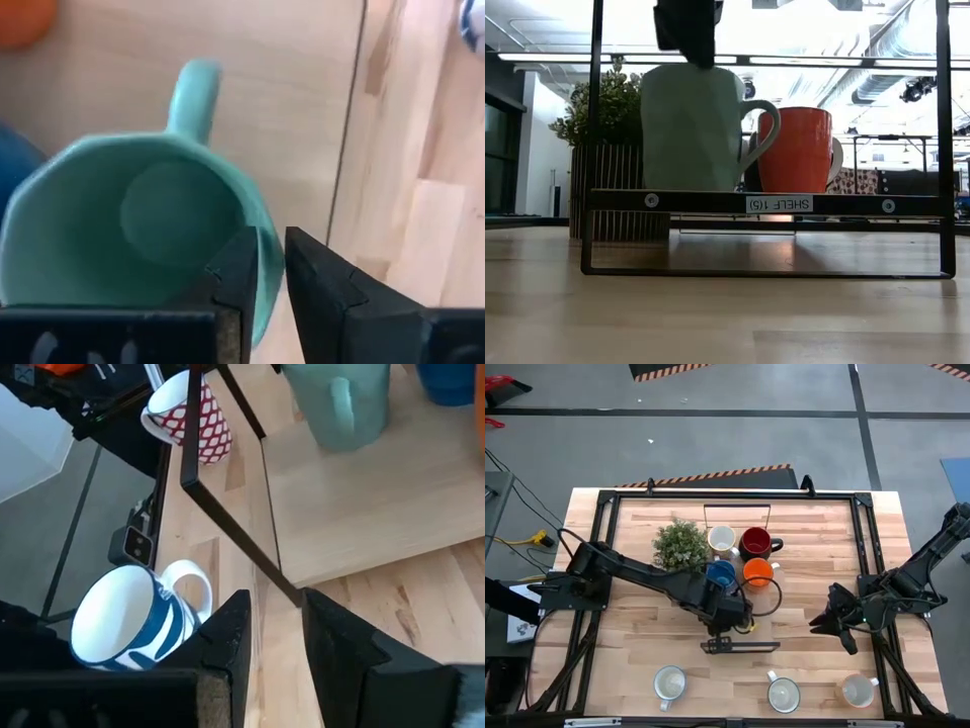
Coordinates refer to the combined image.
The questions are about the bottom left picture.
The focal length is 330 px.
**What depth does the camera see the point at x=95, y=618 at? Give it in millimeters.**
276 millimeters from the camera.

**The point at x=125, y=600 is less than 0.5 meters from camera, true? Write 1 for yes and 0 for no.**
1

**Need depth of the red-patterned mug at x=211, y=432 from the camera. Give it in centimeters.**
43.9 centimeters from the camera.

